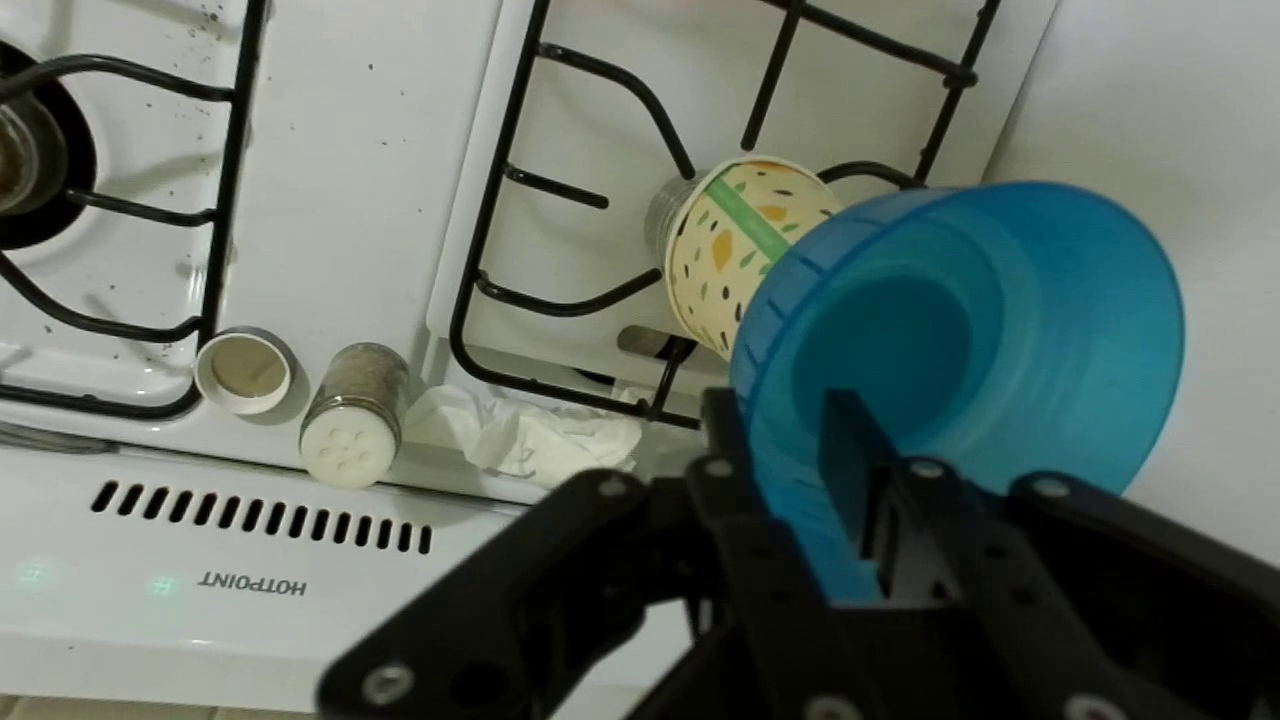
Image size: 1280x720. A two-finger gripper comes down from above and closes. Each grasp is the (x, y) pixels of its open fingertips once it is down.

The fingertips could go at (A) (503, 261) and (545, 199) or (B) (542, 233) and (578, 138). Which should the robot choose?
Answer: B

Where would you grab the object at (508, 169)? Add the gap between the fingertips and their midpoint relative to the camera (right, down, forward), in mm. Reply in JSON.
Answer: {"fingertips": [[544, 210], [559, 156]], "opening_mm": 28, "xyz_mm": [-47, -91, 371]}

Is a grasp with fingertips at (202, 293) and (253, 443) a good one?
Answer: Yes

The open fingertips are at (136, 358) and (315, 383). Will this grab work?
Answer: No

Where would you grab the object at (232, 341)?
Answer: [[214, 289], [254, 443]]

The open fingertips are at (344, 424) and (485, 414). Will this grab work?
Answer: No

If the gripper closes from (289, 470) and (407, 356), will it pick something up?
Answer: Yes

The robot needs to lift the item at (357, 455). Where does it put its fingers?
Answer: [[288, 398], [423, 437]]

